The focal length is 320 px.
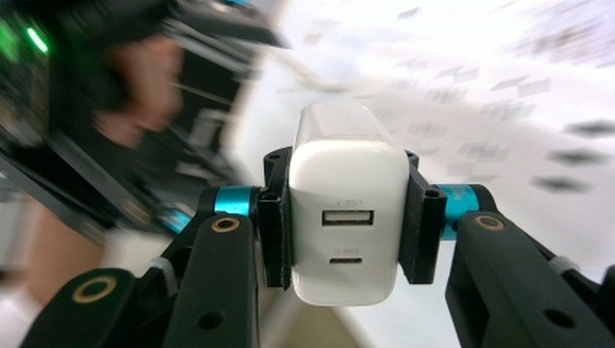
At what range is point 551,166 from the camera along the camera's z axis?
0.477ft

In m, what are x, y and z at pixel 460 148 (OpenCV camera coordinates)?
(0.089, -0.015, 0.183)

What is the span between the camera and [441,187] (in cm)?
9.1

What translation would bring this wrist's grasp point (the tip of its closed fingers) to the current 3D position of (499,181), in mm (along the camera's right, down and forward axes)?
(90, -2, 49)

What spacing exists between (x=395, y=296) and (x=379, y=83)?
0.530ft

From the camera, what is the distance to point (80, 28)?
4.92 inches

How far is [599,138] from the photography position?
0.134 m

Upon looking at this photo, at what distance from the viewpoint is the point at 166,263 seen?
6.9 cm

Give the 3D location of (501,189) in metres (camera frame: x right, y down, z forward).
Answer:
(0.099, 0.008, 0.160)

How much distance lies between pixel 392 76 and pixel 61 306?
0.238m

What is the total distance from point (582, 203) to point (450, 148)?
69mm

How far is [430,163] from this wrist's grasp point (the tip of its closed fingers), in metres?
0.109

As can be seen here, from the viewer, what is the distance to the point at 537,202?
0.479 ft

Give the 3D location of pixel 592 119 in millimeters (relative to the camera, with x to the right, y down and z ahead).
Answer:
(126, -24, 138)

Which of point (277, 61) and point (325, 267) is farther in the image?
point (277, 61)

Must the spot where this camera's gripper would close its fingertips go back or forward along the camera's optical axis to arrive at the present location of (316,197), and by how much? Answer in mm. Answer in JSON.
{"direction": "back", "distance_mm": 26}

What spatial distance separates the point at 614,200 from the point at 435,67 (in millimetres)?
125

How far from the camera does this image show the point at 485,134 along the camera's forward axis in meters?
0.174

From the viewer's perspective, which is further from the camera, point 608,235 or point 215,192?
point 608,235

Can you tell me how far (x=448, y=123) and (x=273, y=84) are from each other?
32.2 centimetres

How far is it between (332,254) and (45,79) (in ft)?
0.435

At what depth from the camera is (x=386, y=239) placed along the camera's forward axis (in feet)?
0.295

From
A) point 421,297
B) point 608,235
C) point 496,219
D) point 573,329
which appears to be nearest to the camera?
point 573,329

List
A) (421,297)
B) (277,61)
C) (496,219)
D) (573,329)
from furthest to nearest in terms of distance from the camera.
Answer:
(277,61)
(421,297)
(496,219)
(573,329)

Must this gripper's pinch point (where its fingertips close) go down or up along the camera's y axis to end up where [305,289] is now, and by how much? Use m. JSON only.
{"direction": "down", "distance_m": 0.029}

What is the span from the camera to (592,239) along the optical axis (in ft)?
0.420
